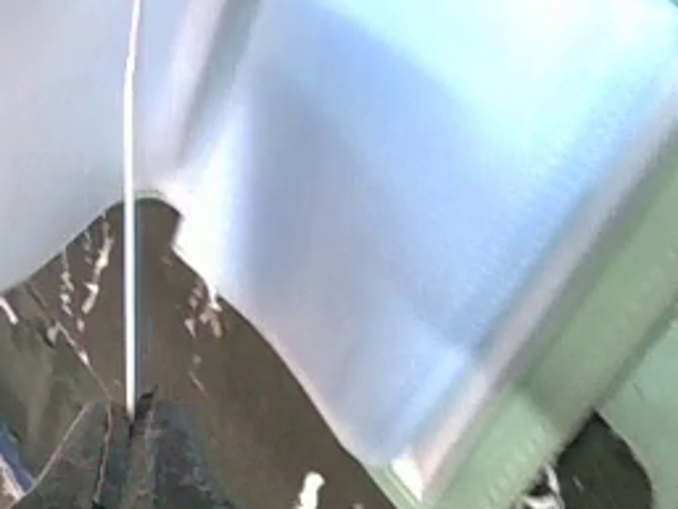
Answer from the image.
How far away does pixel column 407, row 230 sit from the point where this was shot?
17.2 centimeters
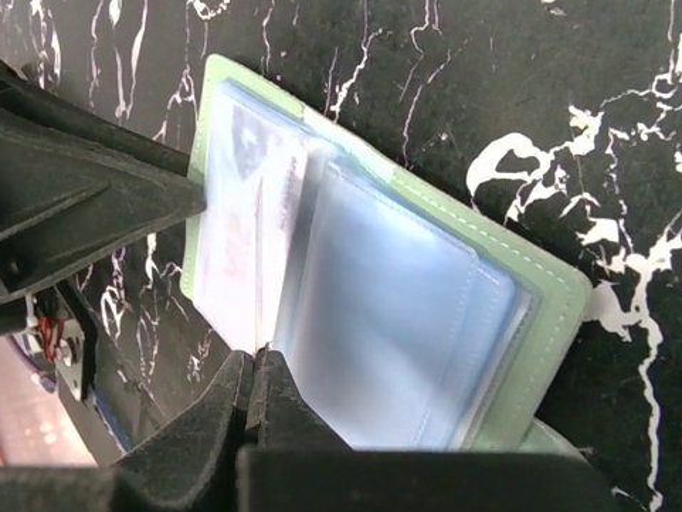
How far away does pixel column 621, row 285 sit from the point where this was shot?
13.5 centimeters
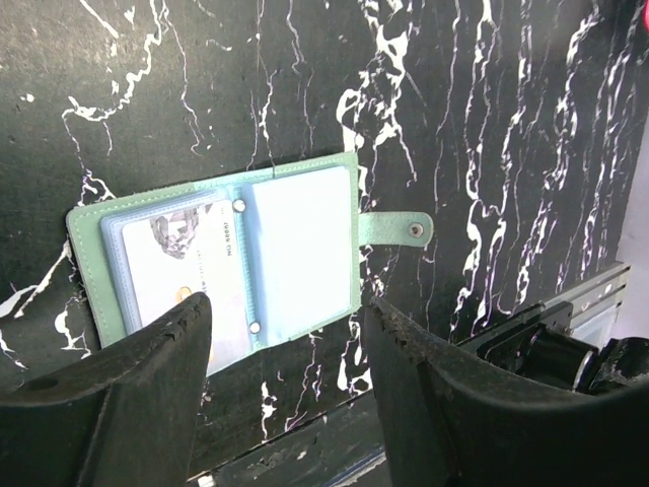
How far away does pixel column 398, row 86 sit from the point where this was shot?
28.2 centimeters
